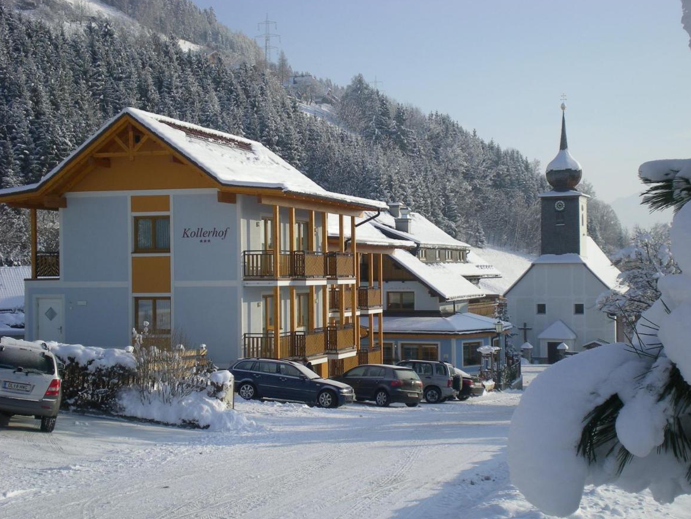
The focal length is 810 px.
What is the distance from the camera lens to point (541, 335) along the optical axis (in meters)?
65.5

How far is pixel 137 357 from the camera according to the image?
1864 centimetres

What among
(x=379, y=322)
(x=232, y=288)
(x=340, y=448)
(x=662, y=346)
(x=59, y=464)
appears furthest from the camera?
(x=379, y=322)

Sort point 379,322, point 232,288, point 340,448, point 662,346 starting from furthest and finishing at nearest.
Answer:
point 379,322
point 232,288
point 340,448
point 662,346

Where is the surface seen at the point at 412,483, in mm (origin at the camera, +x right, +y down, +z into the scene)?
(1000, 3342, 12033)

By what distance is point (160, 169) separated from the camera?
28.1 m

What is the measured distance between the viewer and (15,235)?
73.4 meters

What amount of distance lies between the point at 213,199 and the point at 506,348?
31354 millimetres

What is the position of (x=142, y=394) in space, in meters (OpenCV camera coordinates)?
(-4.66, 3.10, 18.56)

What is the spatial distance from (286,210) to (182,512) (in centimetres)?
2117

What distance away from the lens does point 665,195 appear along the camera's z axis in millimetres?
3355

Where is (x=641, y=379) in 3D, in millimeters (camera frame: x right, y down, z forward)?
(1144, 462, 3113)

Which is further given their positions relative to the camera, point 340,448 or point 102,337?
point 102,337

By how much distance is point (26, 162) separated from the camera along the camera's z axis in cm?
7822

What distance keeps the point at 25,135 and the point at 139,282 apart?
188 ft

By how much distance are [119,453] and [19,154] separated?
7022 cm

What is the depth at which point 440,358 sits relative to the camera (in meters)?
43.8

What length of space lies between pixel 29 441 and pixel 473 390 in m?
21.5

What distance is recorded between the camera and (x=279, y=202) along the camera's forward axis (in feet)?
88.5

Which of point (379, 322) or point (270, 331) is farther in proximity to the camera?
point (379, 322)

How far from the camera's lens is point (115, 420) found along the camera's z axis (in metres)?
18.1

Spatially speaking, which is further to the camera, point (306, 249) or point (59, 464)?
point (306, 249)

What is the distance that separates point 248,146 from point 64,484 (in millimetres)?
24071
